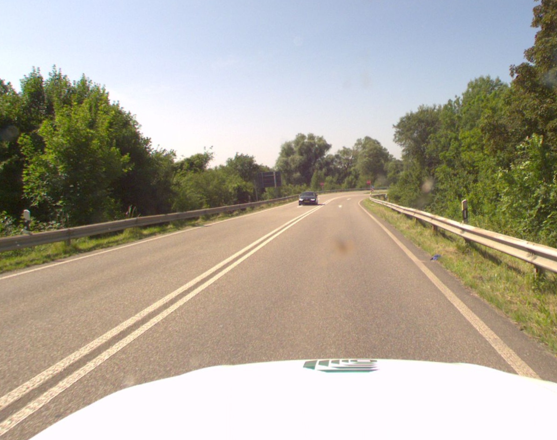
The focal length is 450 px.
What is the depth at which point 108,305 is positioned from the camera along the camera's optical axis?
264 inches

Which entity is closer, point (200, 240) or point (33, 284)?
point (33, 284)

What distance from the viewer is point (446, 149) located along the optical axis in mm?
59044

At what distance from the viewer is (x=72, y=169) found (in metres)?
21.8

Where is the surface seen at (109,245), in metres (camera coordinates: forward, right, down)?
(14.40, -4.91, 0.71)

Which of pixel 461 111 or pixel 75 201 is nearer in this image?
pixel 75 201

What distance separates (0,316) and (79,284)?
6.46 ft

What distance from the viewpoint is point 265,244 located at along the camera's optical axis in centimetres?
1303

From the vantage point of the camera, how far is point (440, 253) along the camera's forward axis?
9578 millimetres

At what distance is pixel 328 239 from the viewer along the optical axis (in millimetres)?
13737

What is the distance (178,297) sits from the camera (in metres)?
7.07

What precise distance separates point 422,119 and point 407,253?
58626mm

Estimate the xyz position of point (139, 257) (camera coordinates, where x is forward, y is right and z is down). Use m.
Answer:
(11.57, -3.26, 0.86)

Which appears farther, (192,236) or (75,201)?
(75,201)

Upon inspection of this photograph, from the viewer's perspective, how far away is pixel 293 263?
31.3 feet

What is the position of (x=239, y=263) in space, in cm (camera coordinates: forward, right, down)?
(990, -76, 88)

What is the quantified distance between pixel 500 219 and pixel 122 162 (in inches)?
712

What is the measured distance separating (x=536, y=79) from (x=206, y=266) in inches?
774

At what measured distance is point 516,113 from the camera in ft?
66.5

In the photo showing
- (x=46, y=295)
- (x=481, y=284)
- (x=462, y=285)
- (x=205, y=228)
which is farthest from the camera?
(x=205, y=228)

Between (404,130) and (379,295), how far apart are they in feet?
210

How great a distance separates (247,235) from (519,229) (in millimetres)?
8925

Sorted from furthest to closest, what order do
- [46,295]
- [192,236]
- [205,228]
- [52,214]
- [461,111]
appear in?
[461,111] → [52,214] → [205,228] → [192,236] → [46,295]
